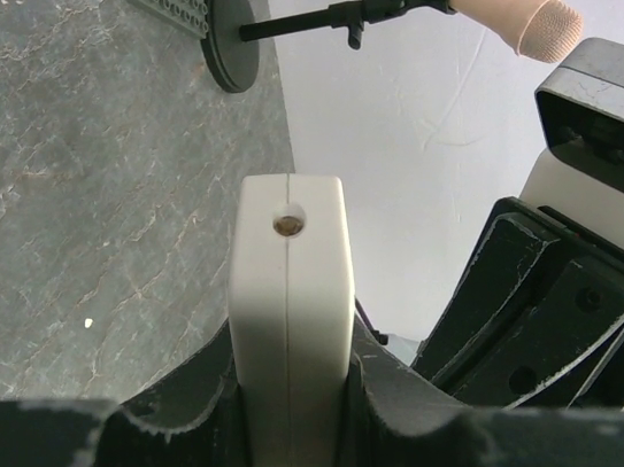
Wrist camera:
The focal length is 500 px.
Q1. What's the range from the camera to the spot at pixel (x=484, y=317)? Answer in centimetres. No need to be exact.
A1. 17 cm

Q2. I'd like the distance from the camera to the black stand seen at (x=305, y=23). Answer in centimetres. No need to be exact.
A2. 49 cm

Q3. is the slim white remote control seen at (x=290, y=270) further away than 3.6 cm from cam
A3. yes

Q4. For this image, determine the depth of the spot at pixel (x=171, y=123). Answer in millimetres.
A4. 422 mm

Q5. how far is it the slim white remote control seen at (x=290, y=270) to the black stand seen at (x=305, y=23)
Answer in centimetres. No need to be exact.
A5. 47 cm

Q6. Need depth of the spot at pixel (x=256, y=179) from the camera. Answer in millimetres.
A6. 93 mm

